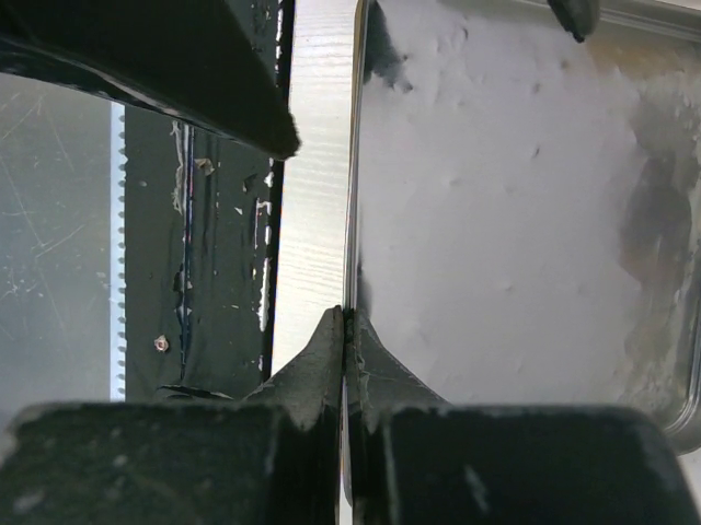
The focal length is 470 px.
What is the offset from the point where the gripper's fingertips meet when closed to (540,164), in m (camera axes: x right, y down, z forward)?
(0.069, -0.052, 0.019)

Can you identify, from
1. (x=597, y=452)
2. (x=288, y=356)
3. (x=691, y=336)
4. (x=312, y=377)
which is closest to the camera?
(x=597, y=452)

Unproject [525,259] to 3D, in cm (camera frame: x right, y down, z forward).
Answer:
(6.5, -0.1, 17.6)

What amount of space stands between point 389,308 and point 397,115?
0.062 meters

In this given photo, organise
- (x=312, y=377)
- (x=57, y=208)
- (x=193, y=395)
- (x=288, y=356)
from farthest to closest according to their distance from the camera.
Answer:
(x=57, y=208) > (x=193, y=395) > (x=288, y=356) > (x=312, y=377)

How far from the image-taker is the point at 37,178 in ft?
1.155

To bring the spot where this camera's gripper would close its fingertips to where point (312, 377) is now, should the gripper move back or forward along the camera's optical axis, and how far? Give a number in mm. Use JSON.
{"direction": "back", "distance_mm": 60}

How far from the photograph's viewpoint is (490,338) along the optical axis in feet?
0.590

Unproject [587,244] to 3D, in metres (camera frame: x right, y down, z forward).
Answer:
(0.092, -0.007, 0.183)

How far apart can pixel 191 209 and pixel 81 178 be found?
3.80 inches

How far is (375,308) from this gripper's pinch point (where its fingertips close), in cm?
1.1

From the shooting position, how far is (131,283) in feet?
1.087

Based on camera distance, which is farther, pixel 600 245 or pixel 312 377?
pixel 600 245

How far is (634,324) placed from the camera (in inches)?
7.91

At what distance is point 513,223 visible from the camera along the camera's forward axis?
0.170 meters

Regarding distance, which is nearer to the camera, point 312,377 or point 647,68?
point 312,377

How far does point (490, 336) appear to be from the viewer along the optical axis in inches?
7.07

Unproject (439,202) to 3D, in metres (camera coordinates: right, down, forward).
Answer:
(0.030, -0.020, 0.157)

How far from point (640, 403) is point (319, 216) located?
7.43 inches

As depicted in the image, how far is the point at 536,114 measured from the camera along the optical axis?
16.3cm

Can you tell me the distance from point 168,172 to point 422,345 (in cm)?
22.0

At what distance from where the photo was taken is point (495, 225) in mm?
168

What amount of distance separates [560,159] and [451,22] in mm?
62

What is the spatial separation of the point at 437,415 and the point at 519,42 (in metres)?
0.155

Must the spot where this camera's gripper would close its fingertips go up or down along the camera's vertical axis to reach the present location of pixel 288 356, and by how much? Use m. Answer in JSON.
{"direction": "down", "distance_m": 0.042}

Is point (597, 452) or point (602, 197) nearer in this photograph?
point (597, 452)

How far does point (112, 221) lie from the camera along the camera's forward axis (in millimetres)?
333
